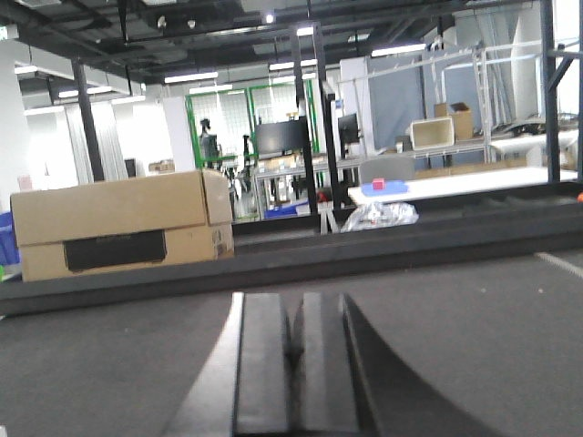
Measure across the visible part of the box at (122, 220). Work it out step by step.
Physical size ≈ 22.0 cm
Opposite edges: (118, 181), (128, 268)
Size in the image = √((128 - 118)² + (268 - 181)²) = 88 px
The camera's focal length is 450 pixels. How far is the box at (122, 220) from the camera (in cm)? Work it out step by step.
Depth = focal length × physical size / size in the image = 450 × 22.0 / 88 = 112.5 cm
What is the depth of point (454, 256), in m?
1.04
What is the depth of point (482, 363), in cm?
62.5
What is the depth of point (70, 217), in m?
1.11
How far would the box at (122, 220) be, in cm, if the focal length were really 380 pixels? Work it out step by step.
Depth = focal length × physical size / size in the image = 380 × 22.0 / 88 = 95.0 cm
